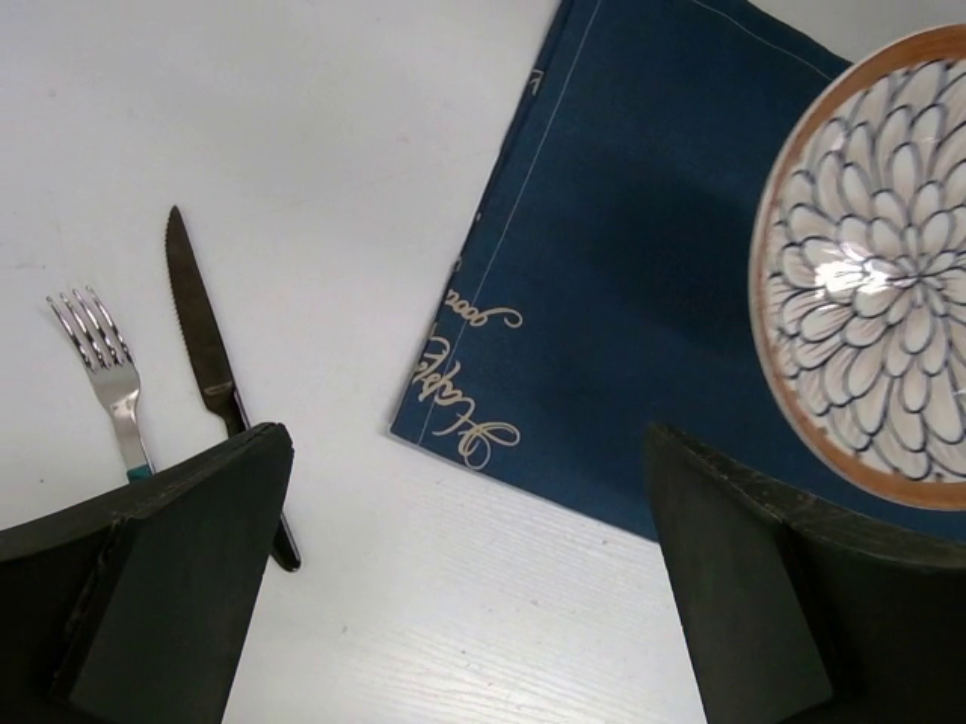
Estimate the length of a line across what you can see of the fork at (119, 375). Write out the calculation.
True size: about 2.3 cm
Opposite edges: (93, 388), (134, 369)
Size in pixels = sqrt((134 - 93)^2 + (388 - 369)^2) = 45 px
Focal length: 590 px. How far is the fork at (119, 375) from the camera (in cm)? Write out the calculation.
Depth = focal length * true size / size in pixels = 590 * 2.3 / 45 = 30.2 cm
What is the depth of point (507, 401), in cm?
36.0
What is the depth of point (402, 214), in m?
0.36
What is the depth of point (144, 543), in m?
0.09
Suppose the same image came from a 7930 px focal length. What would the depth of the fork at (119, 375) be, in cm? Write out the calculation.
Depth = focal length * true size / size in pixels = 7930 * 2.3 / 45 = 405.3 cm
